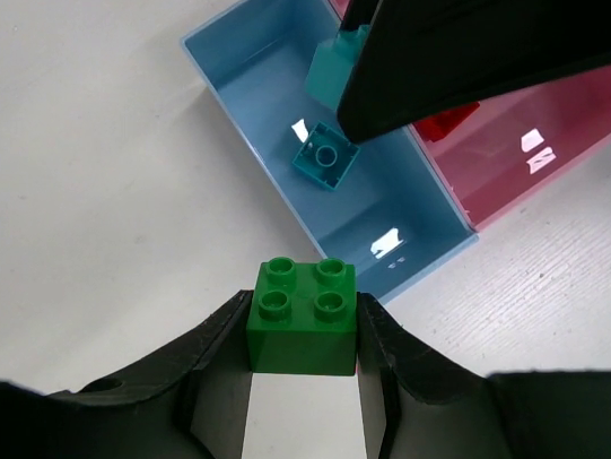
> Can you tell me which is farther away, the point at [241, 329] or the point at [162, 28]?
The point at [162, 28], by depth.
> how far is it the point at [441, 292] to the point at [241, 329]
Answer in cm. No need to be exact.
Roughly 22 centimetres in a straight line.
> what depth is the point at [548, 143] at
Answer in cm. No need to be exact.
Around 30 centimetres.
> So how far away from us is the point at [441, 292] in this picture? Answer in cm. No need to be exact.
Roughly 30 centimetres.
